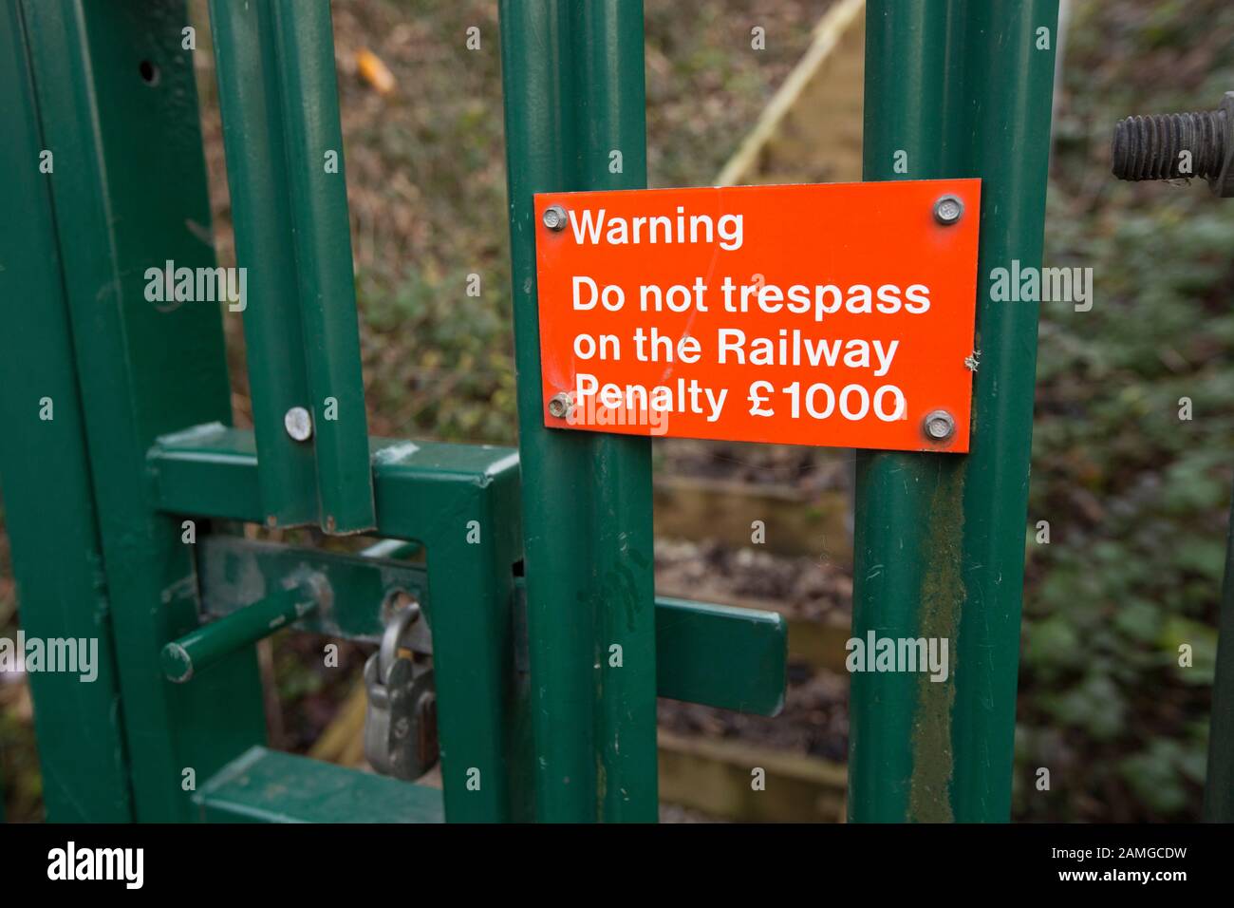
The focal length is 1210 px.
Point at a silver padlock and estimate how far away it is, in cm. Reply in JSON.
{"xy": [400, 706], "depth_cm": 79.6}
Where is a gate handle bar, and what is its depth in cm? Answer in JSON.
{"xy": [242, 627], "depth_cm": 80.6}
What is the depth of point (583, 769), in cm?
74.1
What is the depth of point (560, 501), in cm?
70.8
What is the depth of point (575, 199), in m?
0.670
